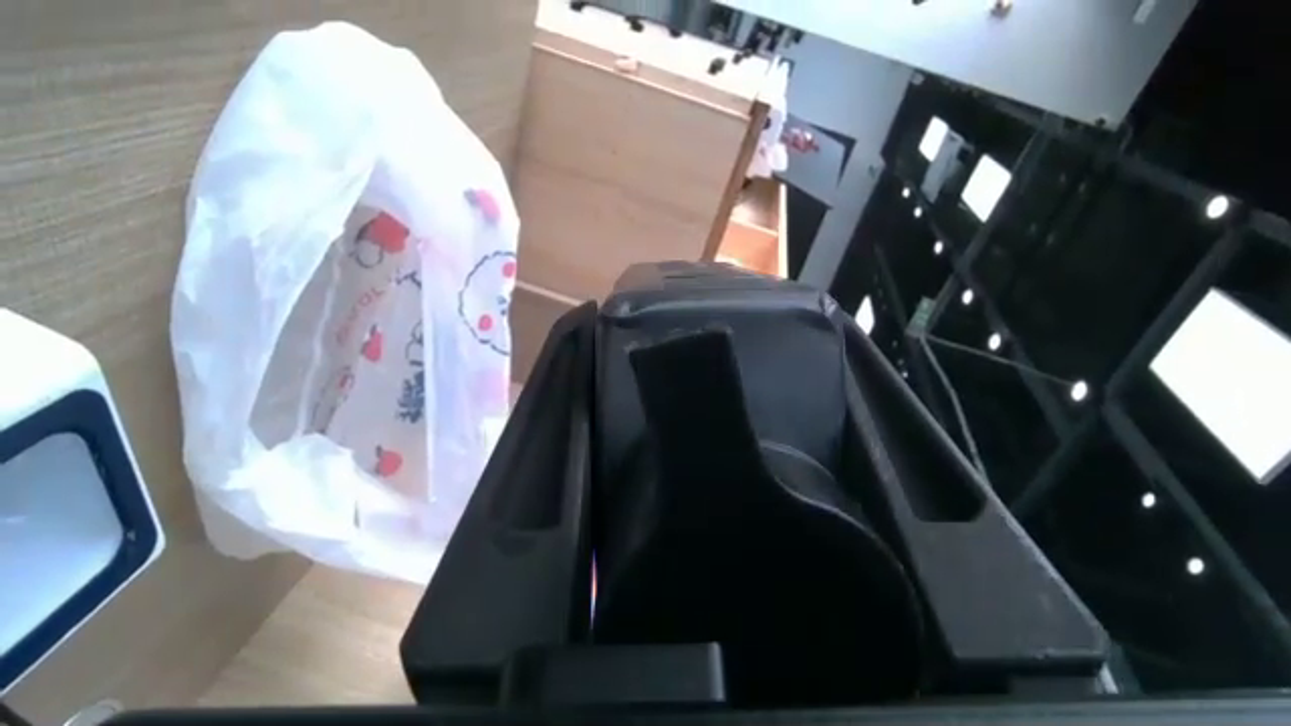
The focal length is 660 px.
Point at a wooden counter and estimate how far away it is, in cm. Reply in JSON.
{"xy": [83, 164], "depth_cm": 26.1}
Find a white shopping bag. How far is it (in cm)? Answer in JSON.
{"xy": [356, 303], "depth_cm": 50.4}
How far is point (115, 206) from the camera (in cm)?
28.2
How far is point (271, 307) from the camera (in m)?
0.300
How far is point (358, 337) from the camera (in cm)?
51.1
